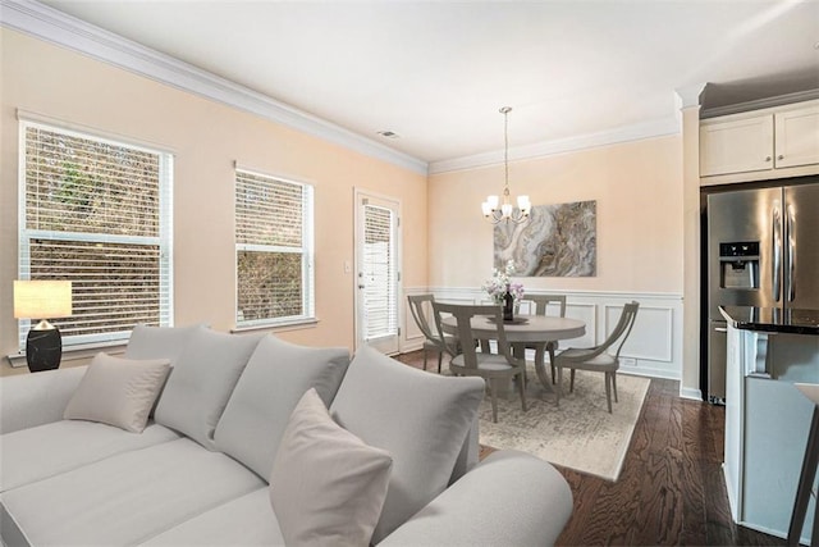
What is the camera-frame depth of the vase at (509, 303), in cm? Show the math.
Opposite edges: (509, 284), (508, 321)
Actual span across the view ≈ 34.8 cm
Span in the image = √((509 − 508)² + (321 − 284)²) = 37 px
Focal length ≈ 400 px
Distance from the camera = focal length × actual span ÷ span in the image = 400 × 34.8 ÷ 37 = 376.2 cm
